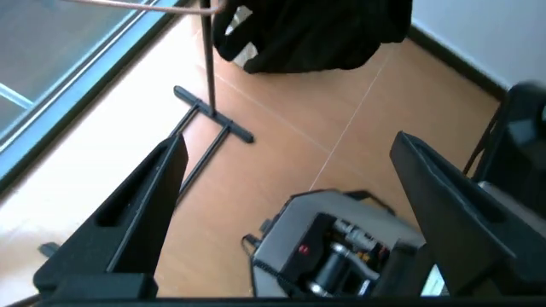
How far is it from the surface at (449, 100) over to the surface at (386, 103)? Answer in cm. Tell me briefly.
Just about 34.2 cm.
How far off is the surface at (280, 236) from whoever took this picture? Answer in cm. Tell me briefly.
Somewhere near 88.6 cm.
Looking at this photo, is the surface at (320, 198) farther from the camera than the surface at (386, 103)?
no
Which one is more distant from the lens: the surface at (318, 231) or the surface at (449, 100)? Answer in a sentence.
The surface at (449, 100) lies farther out.
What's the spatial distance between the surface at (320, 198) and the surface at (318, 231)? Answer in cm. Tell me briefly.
Estimated: 10.9 cm.
